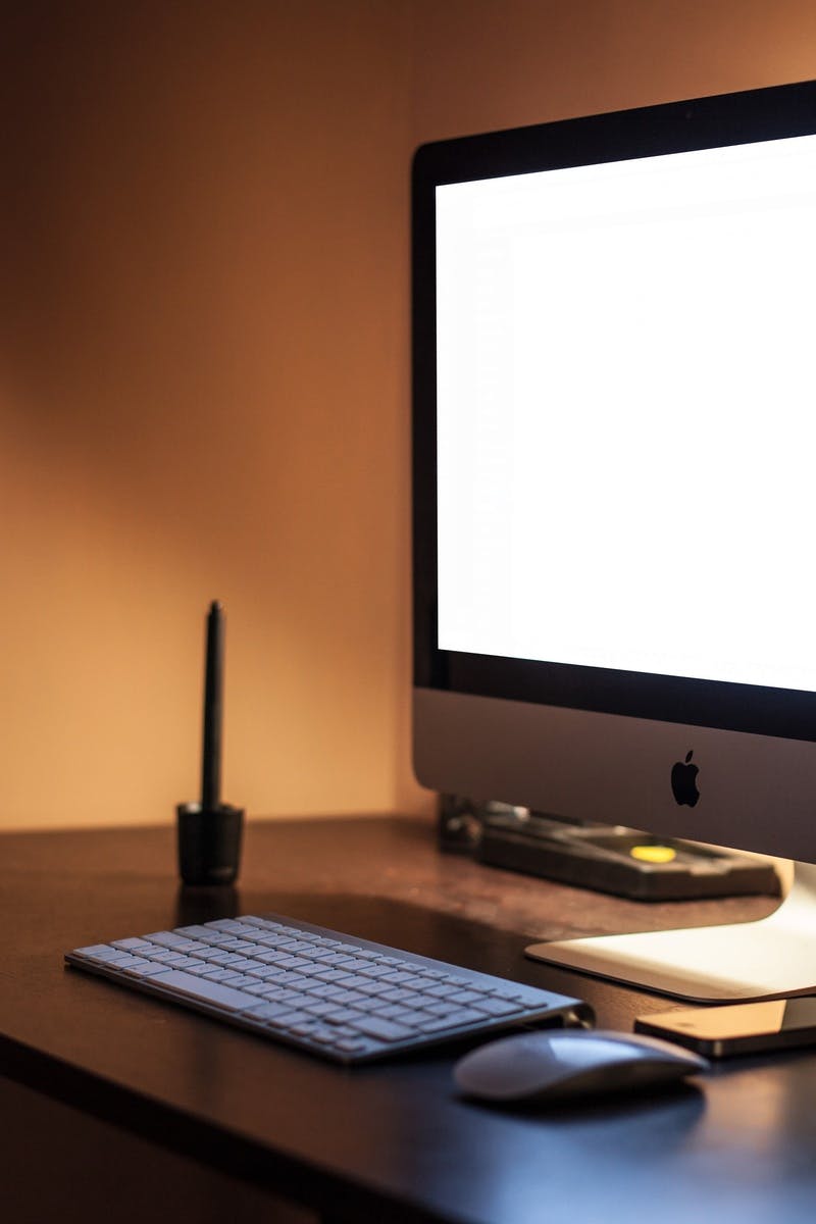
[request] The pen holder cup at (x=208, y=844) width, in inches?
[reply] 1.6 in, roughly.
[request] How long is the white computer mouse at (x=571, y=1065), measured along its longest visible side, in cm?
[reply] I'd say 11.1 cm.
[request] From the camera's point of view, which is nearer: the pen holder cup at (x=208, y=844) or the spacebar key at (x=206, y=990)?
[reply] Pretty sure it's the spacebar key.
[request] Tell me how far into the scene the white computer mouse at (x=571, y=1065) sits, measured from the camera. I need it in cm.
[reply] It's 108.5 cm away.
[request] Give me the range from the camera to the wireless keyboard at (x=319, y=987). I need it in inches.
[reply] 48.5 in.
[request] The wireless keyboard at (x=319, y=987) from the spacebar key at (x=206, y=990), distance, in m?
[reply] Around 0.059 m, point to point.
